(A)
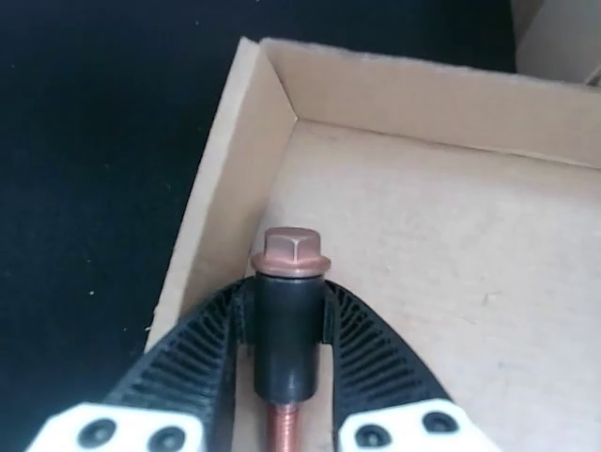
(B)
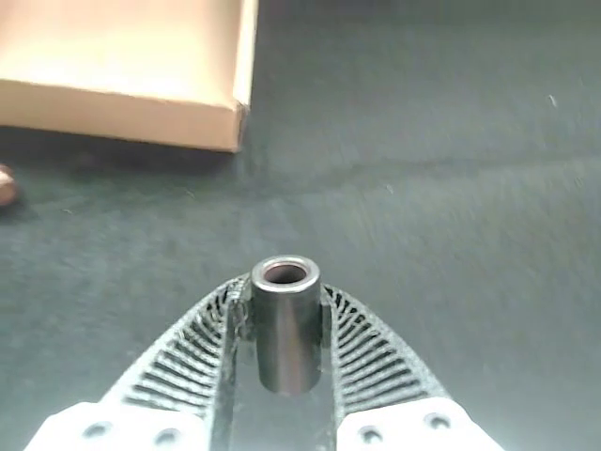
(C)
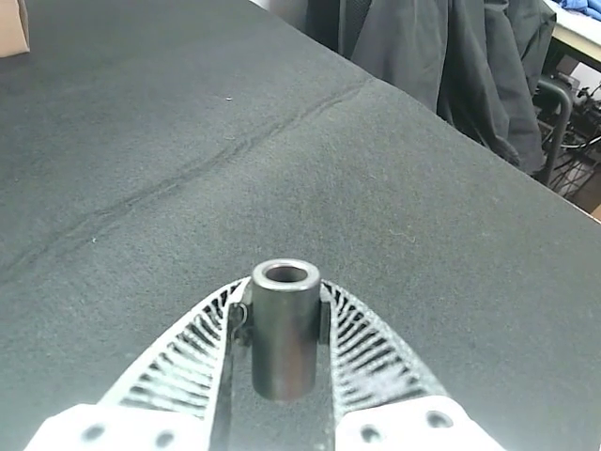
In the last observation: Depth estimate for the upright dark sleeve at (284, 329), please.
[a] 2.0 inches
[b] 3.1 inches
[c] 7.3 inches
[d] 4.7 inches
d
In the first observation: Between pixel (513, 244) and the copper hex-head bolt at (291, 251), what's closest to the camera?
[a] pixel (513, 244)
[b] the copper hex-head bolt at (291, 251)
b
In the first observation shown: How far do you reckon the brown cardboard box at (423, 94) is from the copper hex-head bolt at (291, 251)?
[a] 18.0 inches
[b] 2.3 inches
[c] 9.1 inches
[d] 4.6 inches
b
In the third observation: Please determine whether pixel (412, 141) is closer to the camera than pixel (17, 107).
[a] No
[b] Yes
a
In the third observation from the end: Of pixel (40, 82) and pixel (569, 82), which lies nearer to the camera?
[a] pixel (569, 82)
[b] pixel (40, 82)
a
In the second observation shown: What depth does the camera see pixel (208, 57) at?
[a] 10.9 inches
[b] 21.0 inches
a
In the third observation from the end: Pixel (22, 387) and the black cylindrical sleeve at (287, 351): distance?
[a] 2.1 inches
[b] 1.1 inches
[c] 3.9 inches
c
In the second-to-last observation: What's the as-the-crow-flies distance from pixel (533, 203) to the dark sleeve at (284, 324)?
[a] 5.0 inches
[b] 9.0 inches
b
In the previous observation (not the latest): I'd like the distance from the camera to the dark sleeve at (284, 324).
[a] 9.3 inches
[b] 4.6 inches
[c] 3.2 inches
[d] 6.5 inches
b
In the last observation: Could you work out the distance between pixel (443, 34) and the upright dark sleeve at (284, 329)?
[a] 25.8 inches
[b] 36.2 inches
a
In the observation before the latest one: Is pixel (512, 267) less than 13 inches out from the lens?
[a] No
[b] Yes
b
